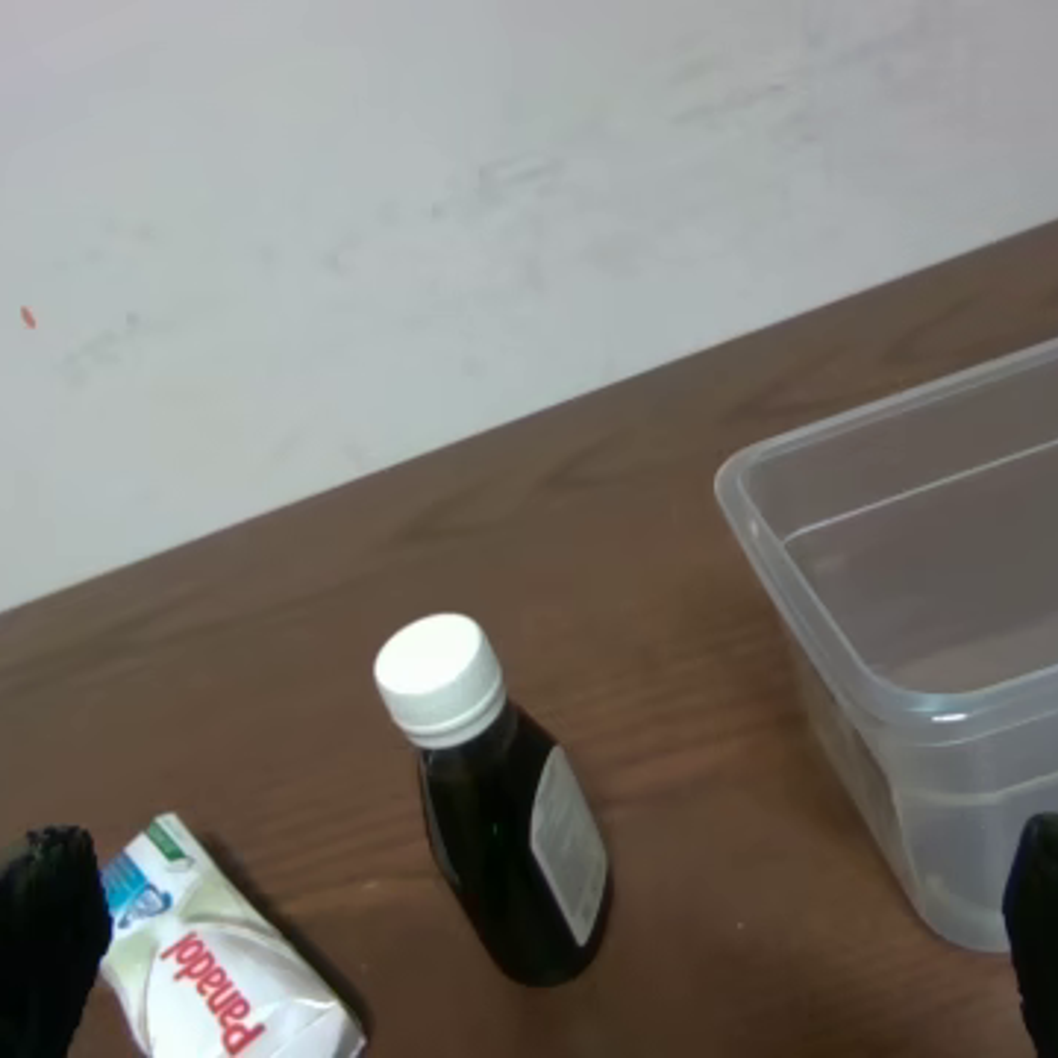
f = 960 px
Q1. Suppose the dark bottle seen at column 515, row 839 gets carried past the white packet seen at column 221, row 994 to its far side. Would it go left or right across the image?
A1. left

Q2. Sweeping your gaze from the left side of the picture, which of the white cap seen at column 439, row 665 or the white packet seen at column 221, row 994 would you notice earlier?
A2. the white packet

